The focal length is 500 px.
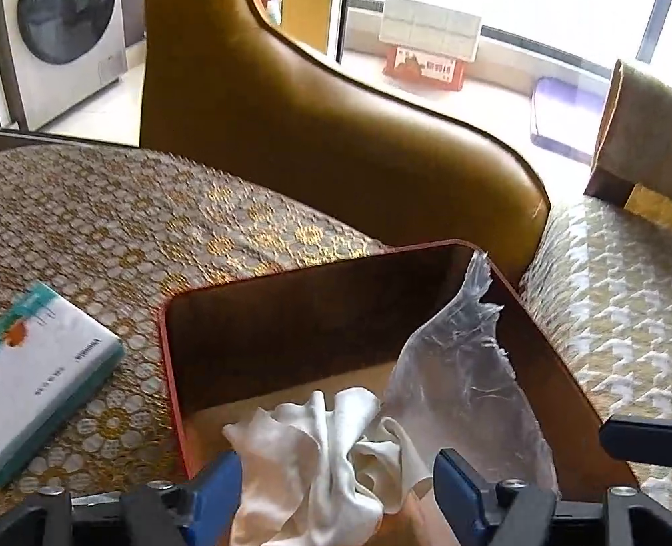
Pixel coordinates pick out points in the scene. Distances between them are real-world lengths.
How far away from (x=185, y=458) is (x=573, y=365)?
0.35m

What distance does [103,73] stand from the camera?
1761mm

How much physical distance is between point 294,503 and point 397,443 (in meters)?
0.05

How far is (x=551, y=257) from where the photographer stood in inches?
21.14

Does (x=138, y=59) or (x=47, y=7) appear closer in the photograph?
(x=47, y=7)

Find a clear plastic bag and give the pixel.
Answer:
[451,363]

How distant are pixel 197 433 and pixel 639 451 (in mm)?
213

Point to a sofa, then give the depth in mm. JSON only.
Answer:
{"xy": [644, 350], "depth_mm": 390}

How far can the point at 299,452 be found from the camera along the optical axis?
21.1cm

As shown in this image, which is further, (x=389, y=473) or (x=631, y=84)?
(x=631, y=84)

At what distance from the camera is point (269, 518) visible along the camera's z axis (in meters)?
0.19

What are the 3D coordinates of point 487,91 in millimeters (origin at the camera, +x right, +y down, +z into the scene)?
(669, -828, 2066)

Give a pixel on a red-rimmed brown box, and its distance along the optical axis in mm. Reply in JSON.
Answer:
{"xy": [277, 310], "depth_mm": 262}

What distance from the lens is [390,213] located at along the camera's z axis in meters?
0.66

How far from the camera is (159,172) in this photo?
430 millimetres

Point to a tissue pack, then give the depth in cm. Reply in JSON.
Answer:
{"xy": [24, 377], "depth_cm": 23.8}

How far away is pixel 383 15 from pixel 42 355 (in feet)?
6.71

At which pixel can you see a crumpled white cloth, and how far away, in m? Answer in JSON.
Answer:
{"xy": [324, 483], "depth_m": 0.187}

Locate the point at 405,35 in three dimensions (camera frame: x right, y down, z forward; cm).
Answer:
(28.9, -102.0, 193.9)

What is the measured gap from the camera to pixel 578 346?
406mm

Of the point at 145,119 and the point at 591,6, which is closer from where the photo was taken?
the point at 145,119

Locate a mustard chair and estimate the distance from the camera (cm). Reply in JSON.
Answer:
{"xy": [331, 123], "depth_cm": 63.2}

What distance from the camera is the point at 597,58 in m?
1.97
